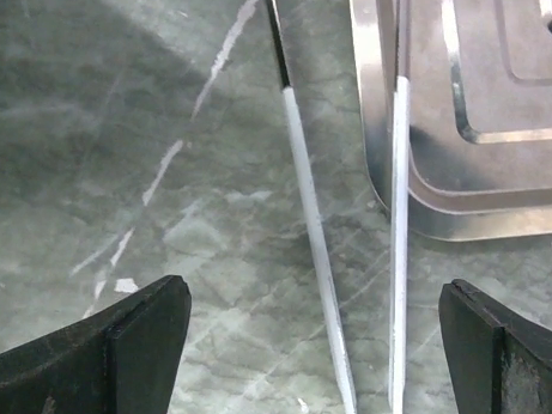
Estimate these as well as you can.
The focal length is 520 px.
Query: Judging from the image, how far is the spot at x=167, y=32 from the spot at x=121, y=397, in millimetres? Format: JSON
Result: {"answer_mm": 169}
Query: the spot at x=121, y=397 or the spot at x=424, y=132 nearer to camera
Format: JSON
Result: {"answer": "spot at x=121, y=397"}
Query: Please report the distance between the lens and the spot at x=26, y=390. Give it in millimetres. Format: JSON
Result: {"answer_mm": 78}
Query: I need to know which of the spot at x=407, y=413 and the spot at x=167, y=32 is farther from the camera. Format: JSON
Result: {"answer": "spot at x=167, y=32"}
